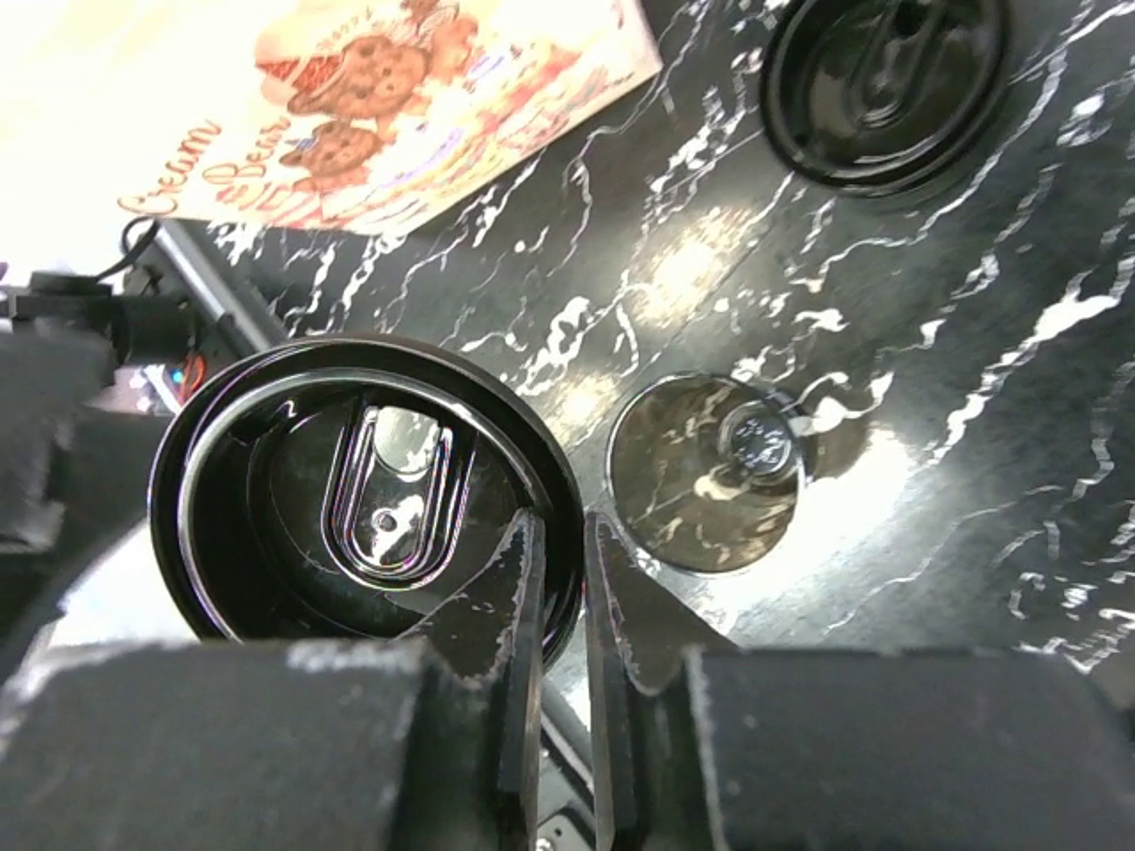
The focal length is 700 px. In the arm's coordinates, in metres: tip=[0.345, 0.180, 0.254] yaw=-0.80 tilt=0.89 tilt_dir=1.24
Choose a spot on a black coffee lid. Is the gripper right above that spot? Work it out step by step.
Black coffee lid: at (880, 89)
Going straight down, the gripper lands at: (566, 523)
Offset right in the picture: about 0.041 m
Offset up in the picture: about 0.137 m
Picture right, in the arm's axes = (cos(yaw), sin(yaw)) = (cos(-0.80), sin(-0.80)) = (0.697, -0.717)
Picture up, in the arm's axes = (-sin(yaw), cos(yaw)) = (0.717, 0.697)
Move = offset right * picture right + offset up * picture up = 0.041 * (0.697, -0.717) + 0.137 * (0.717, 0.697) = (0.127, 0.066) m
Goal = tip + move = (0.345, 0.180) + (0.127, 0.066) = (0.472, 0.246) m
Length of the move = sqrt(0.127^2 + 0.066^2) = 0.143 m
Lined up (within 0.02 m)? 0.143 >= 0.02, so no
